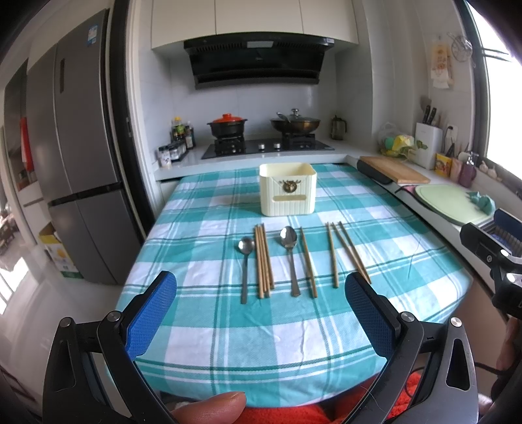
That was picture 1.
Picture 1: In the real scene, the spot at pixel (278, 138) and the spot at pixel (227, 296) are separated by 130.0 cm, point to point.
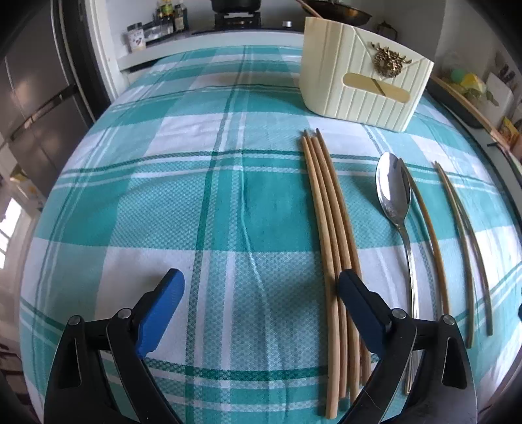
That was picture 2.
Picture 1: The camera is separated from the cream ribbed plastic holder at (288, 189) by 54.9 cm.
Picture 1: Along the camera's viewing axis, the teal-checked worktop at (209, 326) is 30.0 cm out.
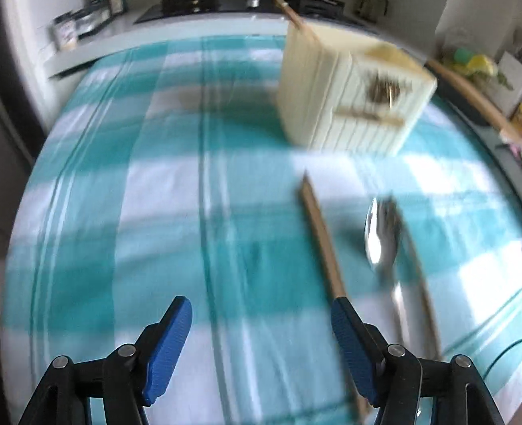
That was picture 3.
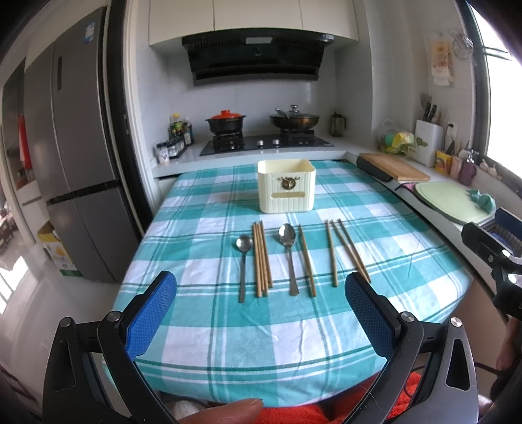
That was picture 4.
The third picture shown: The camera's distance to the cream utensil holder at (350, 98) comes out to 21.9 cm.
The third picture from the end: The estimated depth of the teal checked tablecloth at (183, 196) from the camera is 15.2 cm.
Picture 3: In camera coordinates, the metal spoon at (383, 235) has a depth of 20.5 cm.
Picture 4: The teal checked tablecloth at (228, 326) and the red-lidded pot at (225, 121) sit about 106.0 cm from each other.
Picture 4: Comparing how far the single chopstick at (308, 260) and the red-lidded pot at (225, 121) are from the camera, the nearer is the single chopstick.
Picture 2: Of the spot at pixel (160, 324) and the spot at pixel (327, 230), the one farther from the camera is the spot at pixel (327, 230).
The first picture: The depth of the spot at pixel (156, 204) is 95.1 cm.
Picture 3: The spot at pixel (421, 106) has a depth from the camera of 22.4 cm.
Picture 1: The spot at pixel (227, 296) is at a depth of 35.8 cm.
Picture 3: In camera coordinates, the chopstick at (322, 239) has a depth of 21.2 cm.
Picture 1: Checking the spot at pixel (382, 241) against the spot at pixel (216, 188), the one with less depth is the spot at pixel (382, 241).
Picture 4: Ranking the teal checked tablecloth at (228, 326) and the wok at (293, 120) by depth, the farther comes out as the wok.
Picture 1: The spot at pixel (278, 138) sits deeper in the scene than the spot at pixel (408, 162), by 54.7 cm.
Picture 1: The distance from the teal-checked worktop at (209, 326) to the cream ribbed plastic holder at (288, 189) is 39.7 cm.
